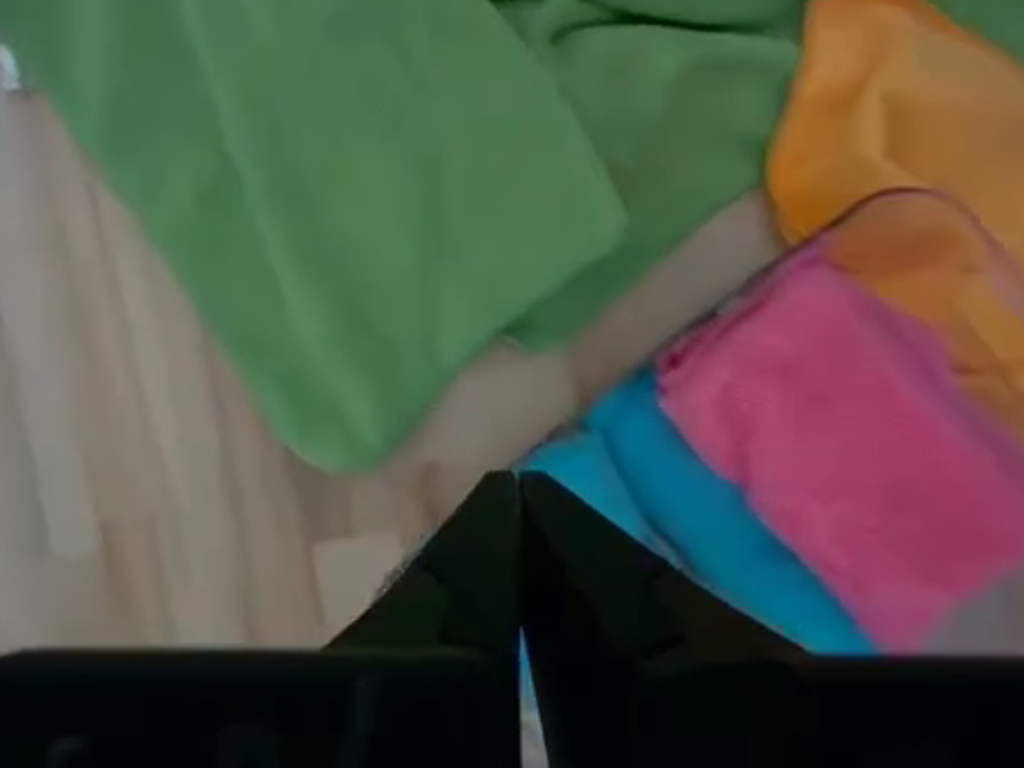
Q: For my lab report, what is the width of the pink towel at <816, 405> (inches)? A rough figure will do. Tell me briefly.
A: It measures about 4 inches.
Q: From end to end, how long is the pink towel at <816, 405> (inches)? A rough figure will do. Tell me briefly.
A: Around 5 inches long.
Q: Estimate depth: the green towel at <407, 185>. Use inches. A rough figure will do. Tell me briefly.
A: 13 inches.
